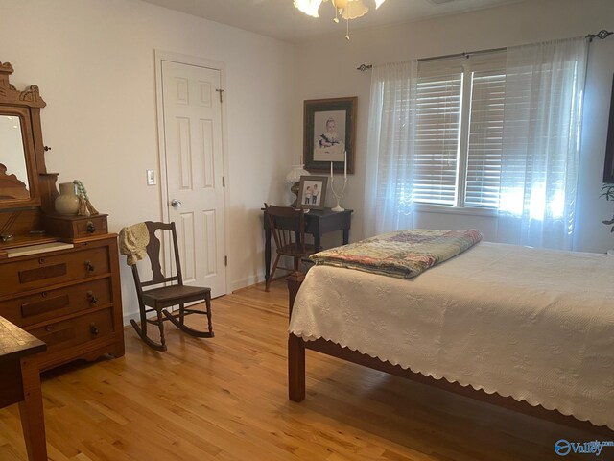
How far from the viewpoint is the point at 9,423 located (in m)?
2.33

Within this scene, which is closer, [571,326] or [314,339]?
[571,326]

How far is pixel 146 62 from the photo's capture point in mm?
3584

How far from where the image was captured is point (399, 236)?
2900 mm

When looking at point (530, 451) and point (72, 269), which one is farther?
point (72, 269)

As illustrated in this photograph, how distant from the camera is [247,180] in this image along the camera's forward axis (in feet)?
15.1

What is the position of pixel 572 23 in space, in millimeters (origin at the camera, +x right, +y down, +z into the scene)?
(1973, -1537, 3422)

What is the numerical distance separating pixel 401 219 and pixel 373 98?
1.17 meters

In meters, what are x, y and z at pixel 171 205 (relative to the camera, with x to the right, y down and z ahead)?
(-1.14, -0.21, 3.87)

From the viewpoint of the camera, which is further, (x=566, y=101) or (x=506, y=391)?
(x=566, y=101)

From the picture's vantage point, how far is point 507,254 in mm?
2615

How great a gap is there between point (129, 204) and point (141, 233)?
34cm

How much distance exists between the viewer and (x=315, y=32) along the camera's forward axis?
450 centimetres

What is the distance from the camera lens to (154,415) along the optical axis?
2.41 meters

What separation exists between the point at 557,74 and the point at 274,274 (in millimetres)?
3213

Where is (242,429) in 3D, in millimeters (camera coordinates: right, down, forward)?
(-320, 985, 2277)

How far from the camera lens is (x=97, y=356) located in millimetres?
2949

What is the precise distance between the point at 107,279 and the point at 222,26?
2499mm

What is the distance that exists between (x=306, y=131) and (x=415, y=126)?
128cm

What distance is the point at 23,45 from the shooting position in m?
2.90

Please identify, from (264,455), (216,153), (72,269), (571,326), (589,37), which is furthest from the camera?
(216,153)

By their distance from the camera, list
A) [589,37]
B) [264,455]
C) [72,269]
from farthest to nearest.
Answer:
[589,37], [72,269], [264,455]

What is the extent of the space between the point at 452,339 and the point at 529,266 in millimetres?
688
